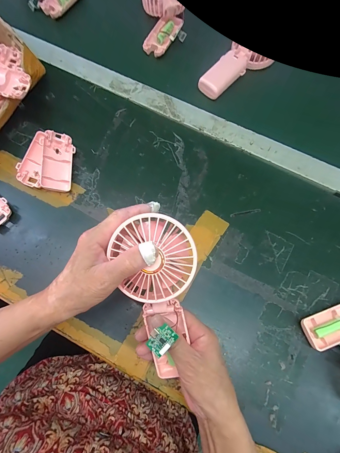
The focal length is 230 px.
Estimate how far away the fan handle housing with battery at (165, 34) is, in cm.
44.8
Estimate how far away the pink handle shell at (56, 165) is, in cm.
37.5
